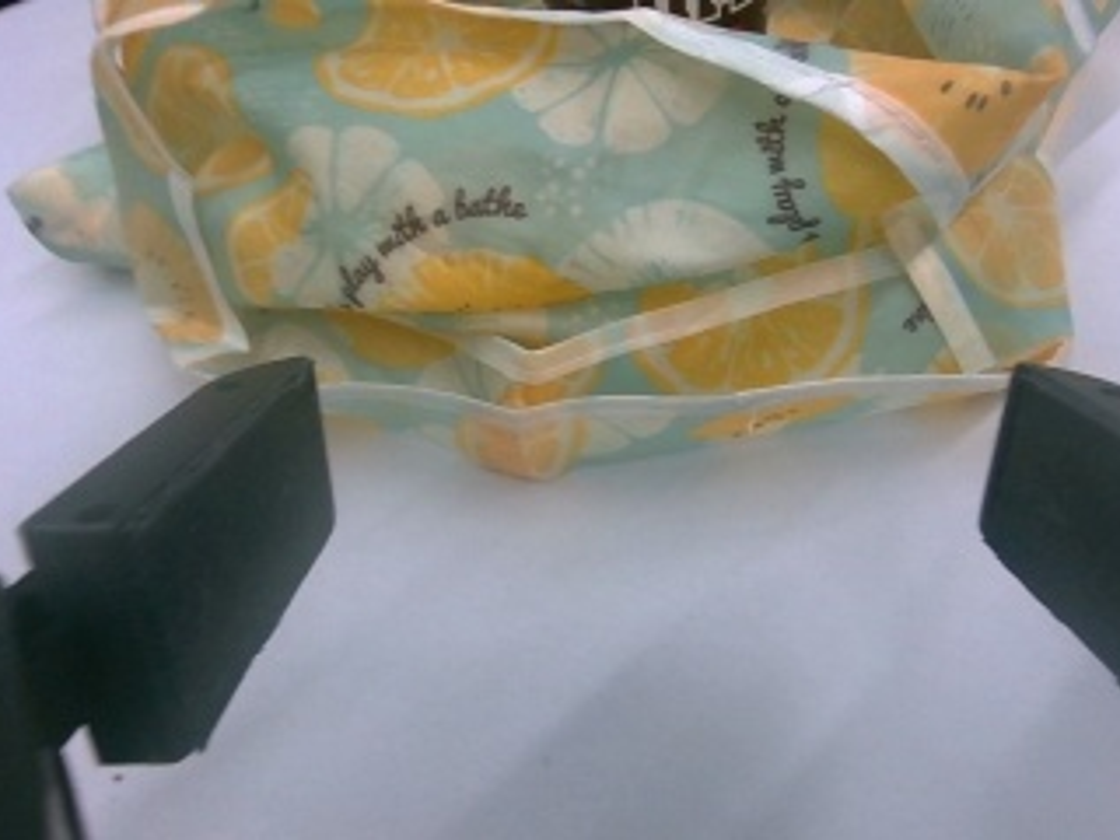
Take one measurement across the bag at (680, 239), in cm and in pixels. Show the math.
True size ~ 25.4 cm
Endpoints: (43, 239), (1058, 239)
Size in pixels = 1058 - 43 = 1015 px
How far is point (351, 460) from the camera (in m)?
0.166
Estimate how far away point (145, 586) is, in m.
0.063
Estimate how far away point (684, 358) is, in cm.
15.6
